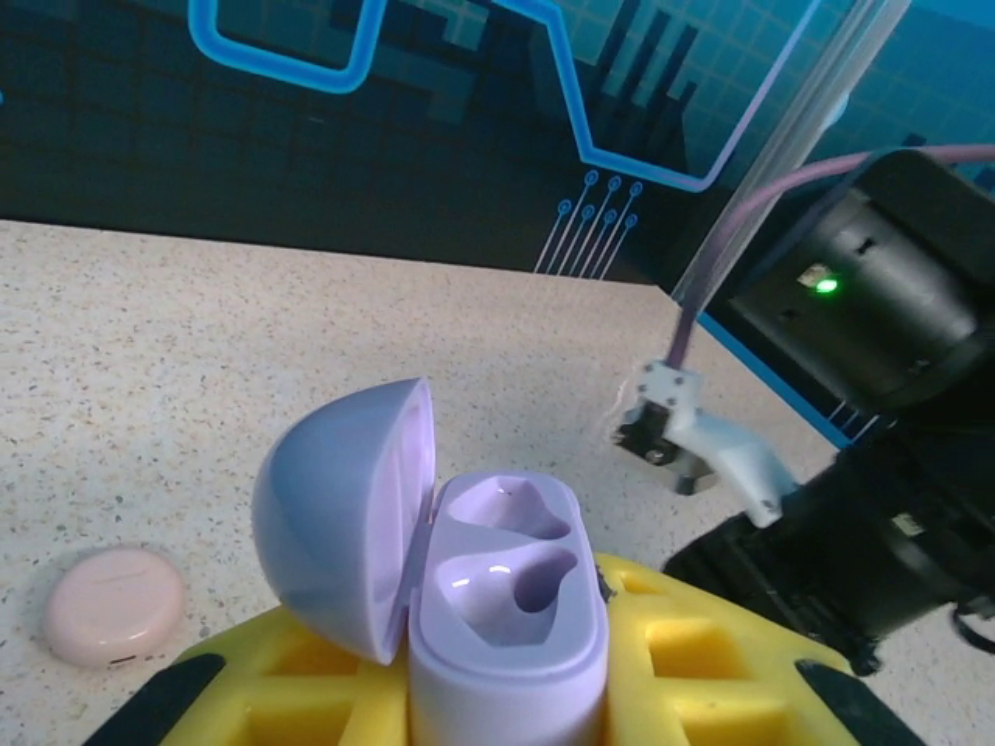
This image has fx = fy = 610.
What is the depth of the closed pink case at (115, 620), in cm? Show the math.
Actual size ≈ 4.6 cm
Edge pixels: (102, 551), (124, 661)
Size in pixels = √((124 − 102)² + (661 − 551)²) = 112 px
Distance from the camera = focal length × actual size / size in pixels = 610 × 4.6 / 112 = 25.1 cm
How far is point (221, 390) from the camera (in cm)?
37.9
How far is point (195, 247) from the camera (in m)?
0.491
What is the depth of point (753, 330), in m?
0.814
